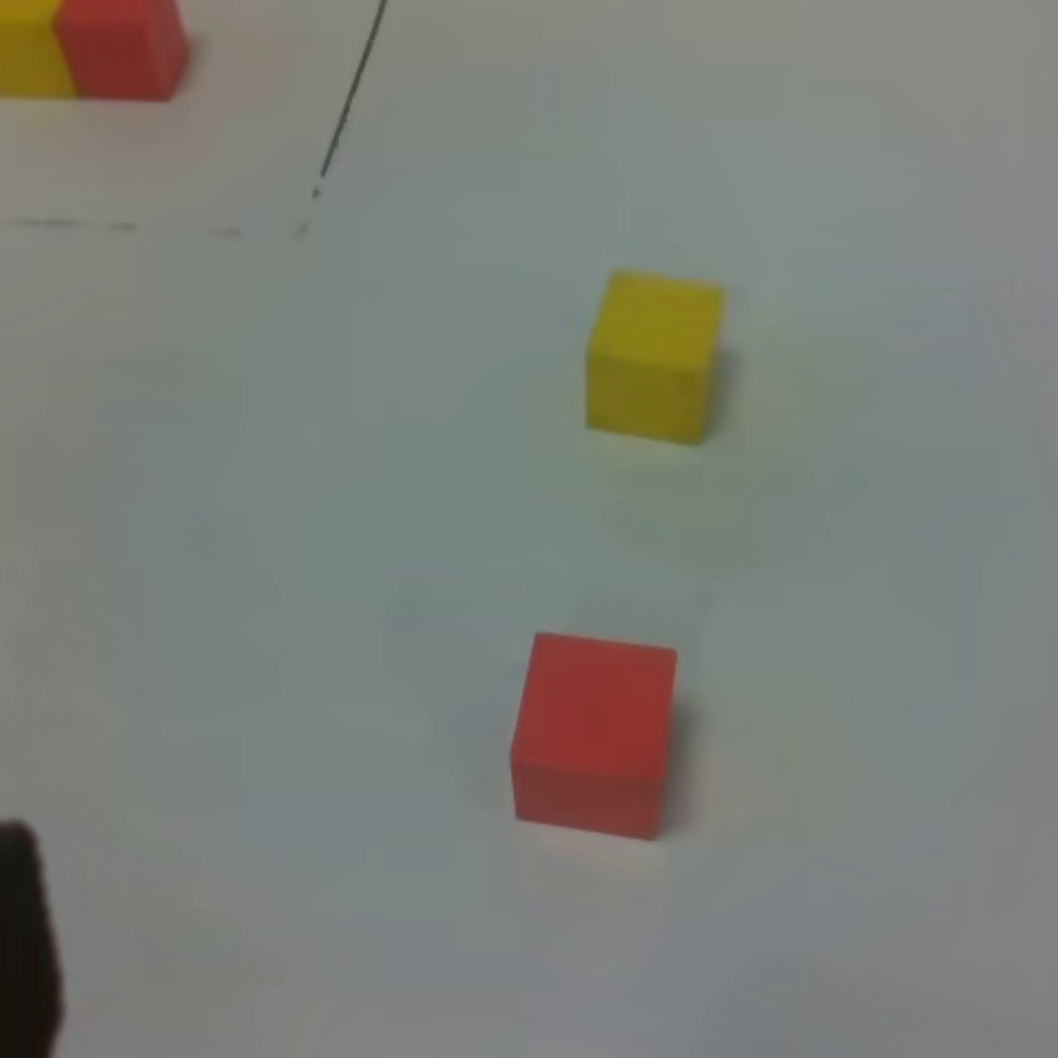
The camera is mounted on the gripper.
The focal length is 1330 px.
Suppose a radar at the camera lens pinged once. Would the echo off the template at pixel x=74, y=45 arrive before the echo off the red cube at pixel x=592, y=733?
no
Could the gripper sweep through the whole right half of the photo and hit the template at pixel x=74, y=45?
no
To slide the template at pixel x=74, y=45 away from the red cube at pixel x=592, y=733, which way should I push it, left or right, from the camera's view?
left
By the rule that equal-sized things look smaller with distance, which of two equal-sized objects at these positions would seem largest, the template at pixel x=74, y=45 or the red cube at pixel x=592, y=733?
the red cube
If the picture were mirrored top-to-bottom, would the red cube at pixel x=592, y=733 then sit nearer the top edge than the yellow cube at pixel x=656, y=357?
yes
